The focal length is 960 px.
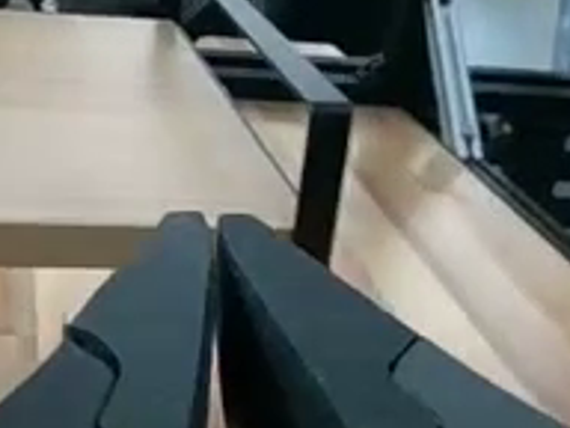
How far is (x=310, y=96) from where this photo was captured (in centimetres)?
22.9

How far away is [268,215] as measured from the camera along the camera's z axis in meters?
0.24

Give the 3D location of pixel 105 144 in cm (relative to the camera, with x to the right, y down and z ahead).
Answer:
(-5.2, -2.0, 27.0)

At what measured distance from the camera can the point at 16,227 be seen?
219 mm

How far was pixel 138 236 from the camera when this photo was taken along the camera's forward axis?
0.745ft

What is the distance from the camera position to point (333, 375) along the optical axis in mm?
71

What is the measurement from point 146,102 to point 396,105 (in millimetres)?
521

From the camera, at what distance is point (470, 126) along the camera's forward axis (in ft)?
2.45

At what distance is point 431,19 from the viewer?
76.6 cm

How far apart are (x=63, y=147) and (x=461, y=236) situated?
15.01 inches

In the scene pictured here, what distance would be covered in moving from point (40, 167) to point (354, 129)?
0.52 meters

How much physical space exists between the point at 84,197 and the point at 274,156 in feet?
0.21

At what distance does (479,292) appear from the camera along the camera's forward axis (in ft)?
1.79

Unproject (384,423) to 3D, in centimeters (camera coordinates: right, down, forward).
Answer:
(0.6, 1.3, 6.5)

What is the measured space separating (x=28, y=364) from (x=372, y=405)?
1.161ft

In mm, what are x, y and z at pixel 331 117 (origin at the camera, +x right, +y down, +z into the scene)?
(10, -23, 225)

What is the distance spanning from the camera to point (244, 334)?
8.9 centimetres
